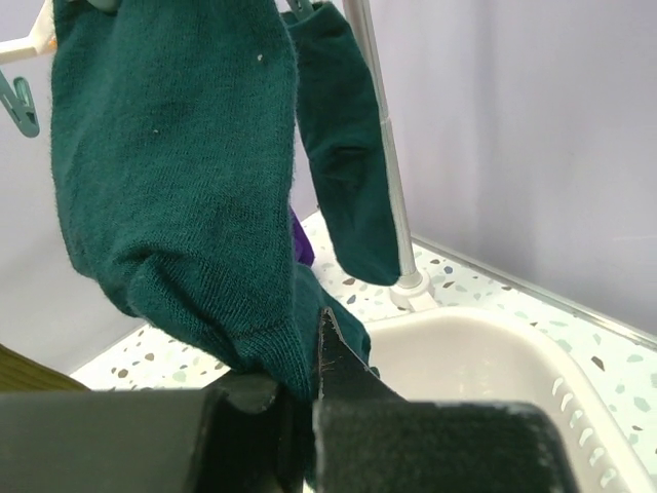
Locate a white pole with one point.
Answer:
(390, 154)

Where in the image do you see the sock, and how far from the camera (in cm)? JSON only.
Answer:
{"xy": [185, 185], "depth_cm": 9.4}

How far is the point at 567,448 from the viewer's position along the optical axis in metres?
0.26

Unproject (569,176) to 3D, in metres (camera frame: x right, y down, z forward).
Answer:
(0.258, -0.081, 0.438)

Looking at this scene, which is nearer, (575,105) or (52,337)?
(575,105)

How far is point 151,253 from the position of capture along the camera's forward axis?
8.9 cm

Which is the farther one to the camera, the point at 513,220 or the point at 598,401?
the point at 513,220

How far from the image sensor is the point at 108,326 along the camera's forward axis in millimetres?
649

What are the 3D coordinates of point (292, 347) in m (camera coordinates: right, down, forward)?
(-0.009, 0.021, 0.088)

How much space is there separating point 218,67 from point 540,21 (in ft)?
1.30

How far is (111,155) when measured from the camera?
4.02 inches

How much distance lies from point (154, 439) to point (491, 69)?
0.50m

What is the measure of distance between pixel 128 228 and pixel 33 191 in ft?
1.86

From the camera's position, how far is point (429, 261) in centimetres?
60.7

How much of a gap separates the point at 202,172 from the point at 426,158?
0.54 m

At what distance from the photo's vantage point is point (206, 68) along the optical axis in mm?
102

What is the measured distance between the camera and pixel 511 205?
519mm

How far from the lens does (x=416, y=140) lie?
587 millimetres

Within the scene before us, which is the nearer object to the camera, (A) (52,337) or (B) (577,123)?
(B) (577,123)
